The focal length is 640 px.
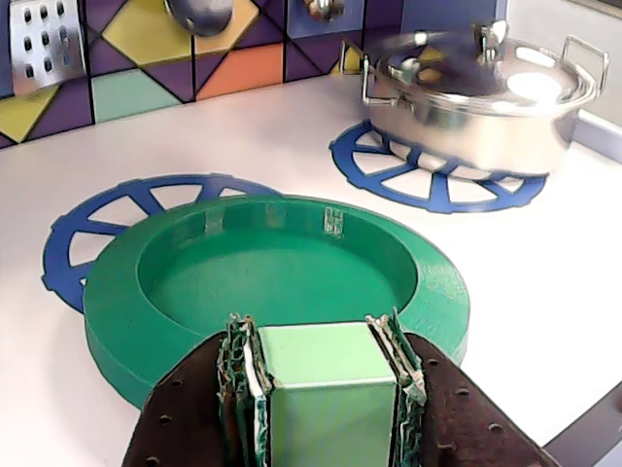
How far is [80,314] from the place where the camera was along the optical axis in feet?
0.707

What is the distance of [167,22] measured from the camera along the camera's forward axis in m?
0.363

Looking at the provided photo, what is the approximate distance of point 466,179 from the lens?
32.6 cm

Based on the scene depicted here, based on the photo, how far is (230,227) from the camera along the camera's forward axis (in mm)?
245

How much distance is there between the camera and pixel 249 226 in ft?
0.812

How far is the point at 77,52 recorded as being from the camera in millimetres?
333

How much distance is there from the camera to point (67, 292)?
8.84 inches

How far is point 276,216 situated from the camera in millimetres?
249

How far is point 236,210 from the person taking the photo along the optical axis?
244 mm
